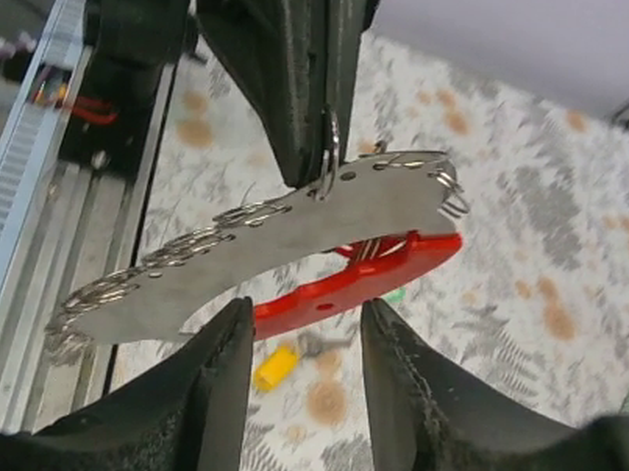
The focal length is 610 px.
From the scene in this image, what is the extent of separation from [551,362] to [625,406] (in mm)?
99

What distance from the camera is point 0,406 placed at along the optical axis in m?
0.426

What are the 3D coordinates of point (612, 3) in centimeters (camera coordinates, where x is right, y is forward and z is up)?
(41.5, 84.6, 32.3)

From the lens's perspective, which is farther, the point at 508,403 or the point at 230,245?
the point at 230,245

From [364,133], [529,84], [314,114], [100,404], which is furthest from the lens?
[529,84]

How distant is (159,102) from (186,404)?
571 mm

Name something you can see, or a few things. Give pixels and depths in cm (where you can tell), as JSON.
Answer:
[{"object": "keyring", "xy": [275, 244]}, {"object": "yellow key", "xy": [270, 365], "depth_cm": 51.9}]

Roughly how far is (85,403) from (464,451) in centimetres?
44.4

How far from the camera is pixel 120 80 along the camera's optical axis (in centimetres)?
55.3

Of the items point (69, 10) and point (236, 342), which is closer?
point (236, 342)

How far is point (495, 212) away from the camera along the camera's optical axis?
742 millimetres

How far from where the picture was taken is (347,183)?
152 millimetres

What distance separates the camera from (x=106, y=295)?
0.163m

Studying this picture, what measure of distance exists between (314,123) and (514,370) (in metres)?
0.550

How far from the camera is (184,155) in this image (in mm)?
597

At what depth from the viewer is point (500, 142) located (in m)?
0.813

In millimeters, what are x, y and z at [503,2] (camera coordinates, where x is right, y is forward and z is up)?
(263, 848, 325)

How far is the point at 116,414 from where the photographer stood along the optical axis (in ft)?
0.263
